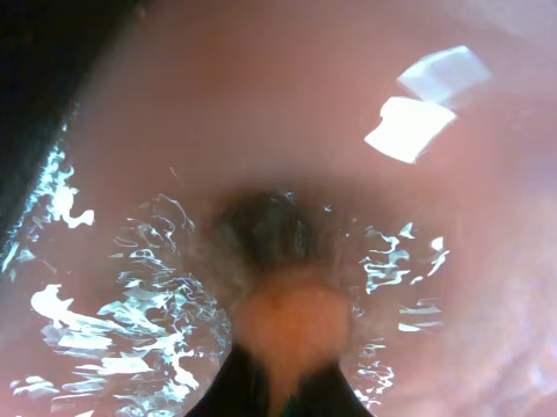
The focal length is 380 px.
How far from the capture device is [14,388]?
0.324ft

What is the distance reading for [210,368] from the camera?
97 millimetres

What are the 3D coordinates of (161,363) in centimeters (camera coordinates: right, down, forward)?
(-3.0, 4.0, 9.7)

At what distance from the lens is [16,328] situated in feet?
0.303

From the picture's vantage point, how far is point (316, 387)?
0.062 meters

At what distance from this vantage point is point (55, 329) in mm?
93

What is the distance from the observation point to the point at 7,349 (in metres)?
0.095

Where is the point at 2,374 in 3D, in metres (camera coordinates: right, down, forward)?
(-0.072, 0.044, 0.098)

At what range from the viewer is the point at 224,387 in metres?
0.062

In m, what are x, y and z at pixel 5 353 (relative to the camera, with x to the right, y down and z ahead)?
(-0.070, 0.037, 0.095)

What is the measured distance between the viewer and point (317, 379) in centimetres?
6.5

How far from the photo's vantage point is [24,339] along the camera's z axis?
0.094 m
